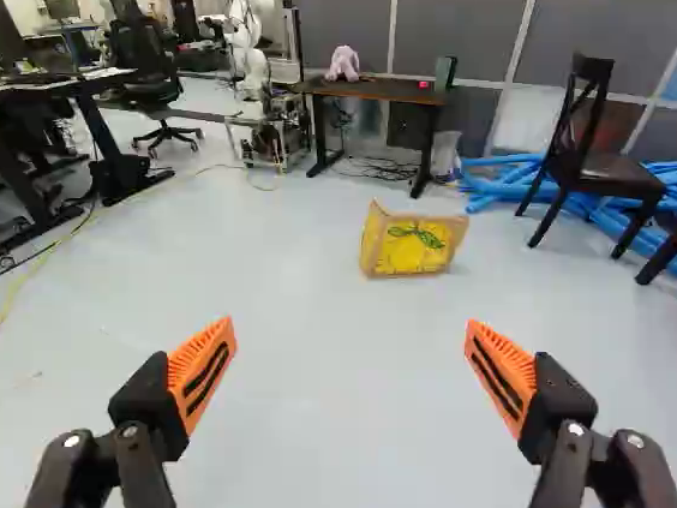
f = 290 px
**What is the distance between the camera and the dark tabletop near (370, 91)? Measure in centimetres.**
180.7cm

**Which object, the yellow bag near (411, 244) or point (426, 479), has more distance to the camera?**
The yellow bag near (411, 244)

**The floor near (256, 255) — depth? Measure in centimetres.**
159.2cm

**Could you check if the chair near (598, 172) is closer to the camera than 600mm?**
No

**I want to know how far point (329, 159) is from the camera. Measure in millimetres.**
2550mm

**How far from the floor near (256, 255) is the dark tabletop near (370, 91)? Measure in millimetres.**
1216mm

